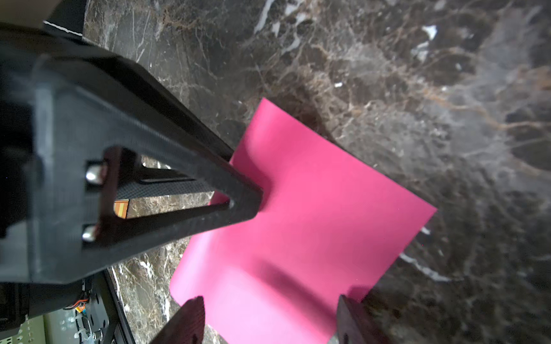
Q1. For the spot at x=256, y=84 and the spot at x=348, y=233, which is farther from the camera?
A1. spot at x=256, y=84

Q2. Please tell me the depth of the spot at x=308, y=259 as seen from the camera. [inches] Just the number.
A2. 4.0

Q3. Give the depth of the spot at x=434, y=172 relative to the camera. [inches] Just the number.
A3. 3.2

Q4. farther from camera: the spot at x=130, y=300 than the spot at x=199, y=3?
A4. Yes.

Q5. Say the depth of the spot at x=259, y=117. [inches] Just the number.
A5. 4.5

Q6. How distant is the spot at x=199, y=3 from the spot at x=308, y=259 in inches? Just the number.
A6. 7.5

